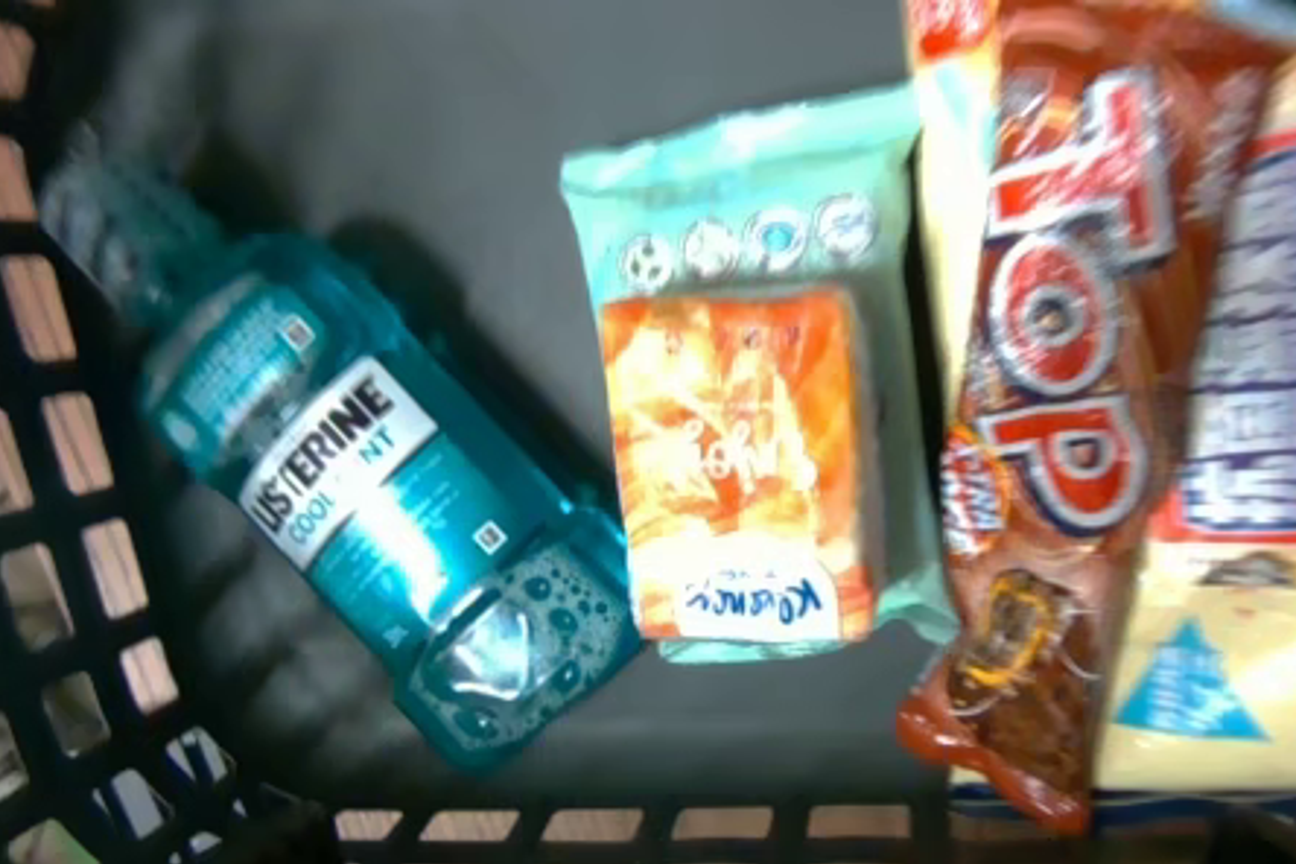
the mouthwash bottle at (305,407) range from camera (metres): 0.223
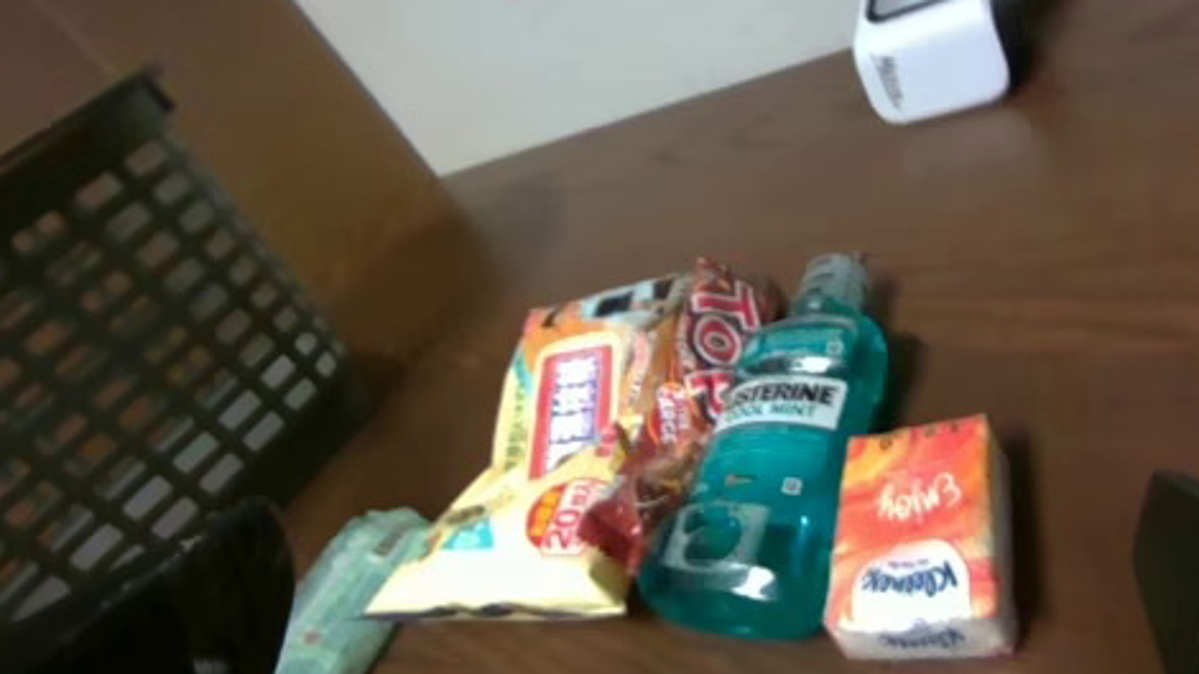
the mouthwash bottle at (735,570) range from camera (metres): 0.275
